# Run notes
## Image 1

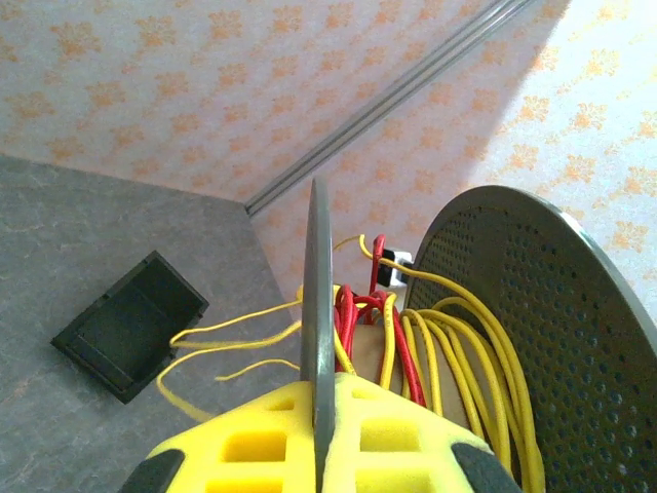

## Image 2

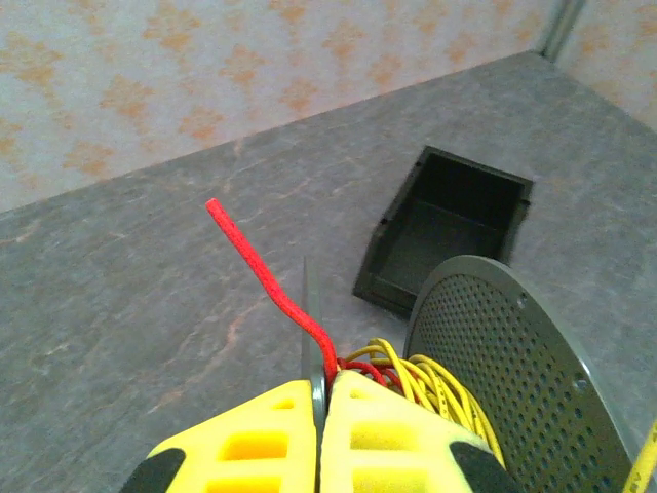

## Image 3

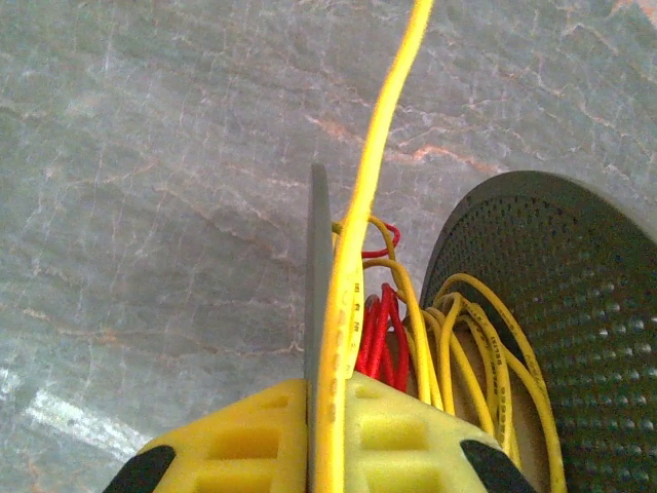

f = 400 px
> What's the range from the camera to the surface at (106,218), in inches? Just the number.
10.0
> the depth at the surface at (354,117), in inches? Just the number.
12.1
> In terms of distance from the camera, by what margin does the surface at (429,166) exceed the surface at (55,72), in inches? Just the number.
3.5
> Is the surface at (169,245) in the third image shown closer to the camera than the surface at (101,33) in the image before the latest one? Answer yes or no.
yes
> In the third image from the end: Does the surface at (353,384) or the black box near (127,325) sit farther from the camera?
black box near (127,325)
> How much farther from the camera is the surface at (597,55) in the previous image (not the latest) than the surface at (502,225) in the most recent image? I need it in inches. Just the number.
20.5
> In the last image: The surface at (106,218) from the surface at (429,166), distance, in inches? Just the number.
9.5
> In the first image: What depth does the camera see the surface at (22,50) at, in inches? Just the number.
18.8
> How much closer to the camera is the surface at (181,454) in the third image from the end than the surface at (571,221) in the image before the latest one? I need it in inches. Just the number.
16.7
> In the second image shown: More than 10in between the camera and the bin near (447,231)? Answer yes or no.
yes
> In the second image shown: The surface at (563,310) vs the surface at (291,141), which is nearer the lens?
surface at (563,310)
